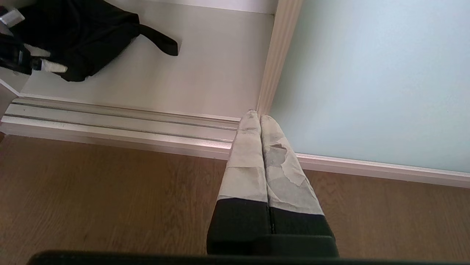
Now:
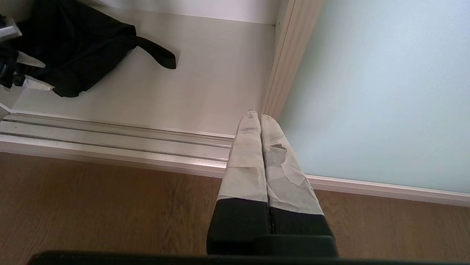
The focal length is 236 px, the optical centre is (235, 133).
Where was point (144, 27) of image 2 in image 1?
[147, 16]
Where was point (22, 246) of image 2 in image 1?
[31, 222]
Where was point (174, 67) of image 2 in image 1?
[176, 54]
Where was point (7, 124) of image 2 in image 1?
[16, 106]
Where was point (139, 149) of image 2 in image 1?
[143, 130]
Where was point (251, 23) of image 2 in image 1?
[252, 12]
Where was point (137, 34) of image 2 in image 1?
[140, 22]
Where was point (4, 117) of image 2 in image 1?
[13, 100]
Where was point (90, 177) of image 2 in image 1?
[96, 158]
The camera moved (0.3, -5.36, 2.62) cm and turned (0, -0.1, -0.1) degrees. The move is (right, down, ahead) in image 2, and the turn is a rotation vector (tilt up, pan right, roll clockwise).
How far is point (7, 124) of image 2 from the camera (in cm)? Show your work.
Match in image 1: (16, 106)
Lens distortion: small
With the camera's turn undone = (16, 106) rotated by (0, 0.1, 0.1) degrees = (17, 106)
Disparity in y = 106 - 124 = -18 px
Pixels from centre = 106 - 133 = -27 px
Depth = (focal length * move down - pixels from centre * move ahead) / disparity = (236 * (-5.36) - (-27) * 2.62) / (-18) = (-1264.96 - (-70.74)) / (-18) = -1194.22 / (-18) = 66.3 cm
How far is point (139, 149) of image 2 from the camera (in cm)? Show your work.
Match in image 1: (143, 130)
Lens distortion: small
With the camera's turn undone = (143, 130) rotated by (0, 0.1, 0.1) degrees = (143, 130)
Disparity in y = 130 - 149 = -19 px
Pixels from centre = 130 - 133 = -3 px
Depth = (focal length * move down - pixels from centre * move ahead) / disparity = (236 * (-5.36) - (-3) * 2.62) / (-19) = (-1264.96 - (-7.86)) / (-19) = -1257.1 / (-19) = 66.2 cm
